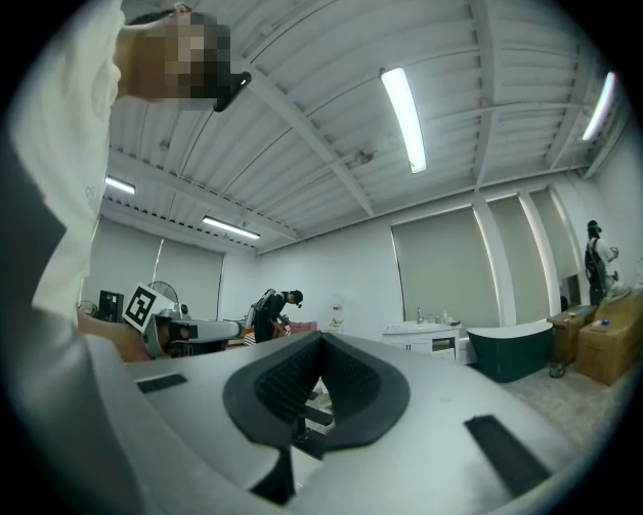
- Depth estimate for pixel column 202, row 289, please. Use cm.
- Around 345.9 centimetres.
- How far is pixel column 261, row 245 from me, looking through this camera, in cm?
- That's 473.9 centimetres.
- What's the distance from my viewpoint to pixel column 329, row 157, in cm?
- About 153.6 centimetres.
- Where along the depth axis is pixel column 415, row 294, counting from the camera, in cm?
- Around 233.6 centimetres.
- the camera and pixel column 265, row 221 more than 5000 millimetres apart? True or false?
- false
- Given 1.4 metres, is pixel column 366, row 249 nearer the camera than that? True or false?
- false
